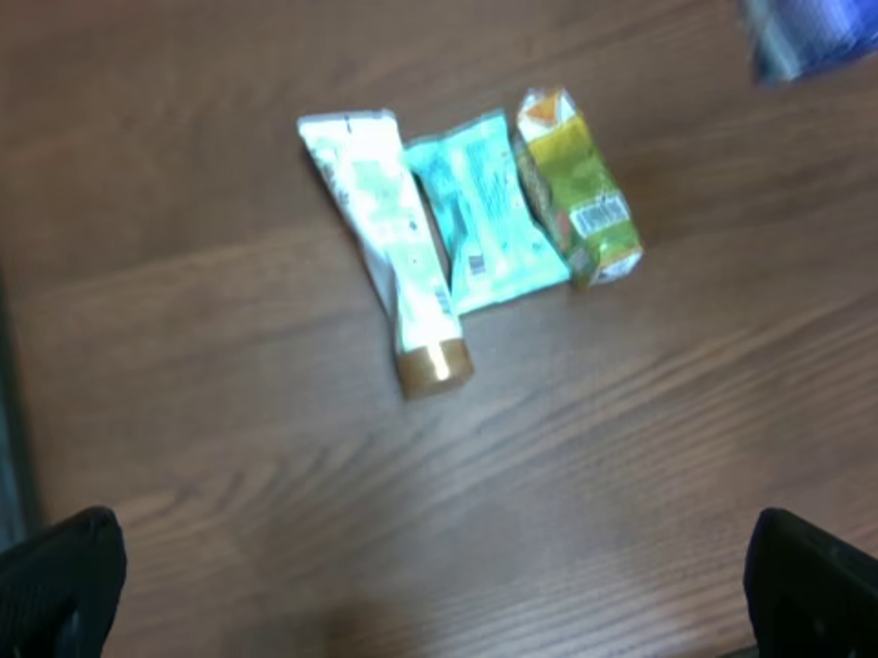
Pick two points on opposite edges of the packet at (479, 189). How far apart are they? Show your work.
Real size ~ 13.5 cm
Endpoints: (459, 127), (514, 297)
Size in the image = sqrt((514 - 459)**2 + (297 - 127)**2) = 179 px
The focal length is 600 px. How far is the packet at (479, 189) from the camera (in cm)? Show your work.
Distance from the camera = focal length * real size / size in the image = 600 * 13.5 / 179 = 45.3 cm
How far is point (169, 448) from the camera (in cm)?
40.9
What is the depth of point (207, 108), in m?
0.458
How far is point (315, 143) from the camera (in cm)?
42.5
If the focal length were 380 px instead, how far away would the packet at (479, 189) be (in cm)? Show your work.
Distance from the camera = focal length * real size / size in the image = 380 * 13.5 / 179 = 28.7 cm
